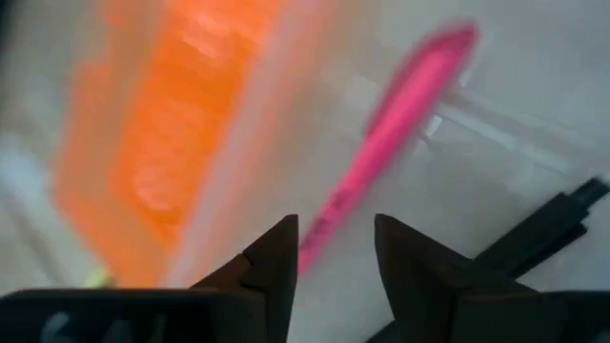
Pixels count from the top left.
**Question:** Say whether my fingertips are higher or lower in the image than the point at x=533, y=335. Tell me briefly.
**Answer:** The fingertips are higher in the image.

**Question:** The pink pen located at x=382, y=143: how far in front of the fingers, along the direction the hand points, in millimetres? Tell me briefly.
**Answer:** 28 millimetres from the fingertips.

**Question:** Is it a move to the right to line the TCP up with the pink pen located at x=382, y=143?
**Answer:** yes

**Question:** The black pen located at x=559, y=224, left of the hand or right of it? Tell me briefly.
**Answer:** Right.

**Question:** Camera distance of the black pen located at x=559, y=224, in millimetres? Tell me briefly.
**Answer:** 98 millimetres, roughly.

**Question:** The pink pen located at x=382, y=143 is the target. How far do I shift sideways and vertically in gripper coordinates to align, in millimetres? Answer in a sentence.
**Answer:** The gripper should go 20 millimetres to the right and 22 millimetres up.

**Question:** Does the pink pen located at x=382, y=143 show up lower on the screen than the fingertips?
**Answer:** No.

